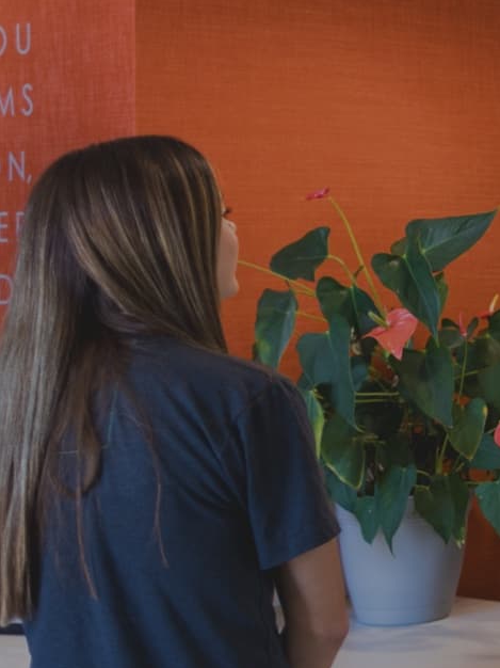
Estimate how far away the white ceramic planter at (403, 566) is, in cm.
254.1
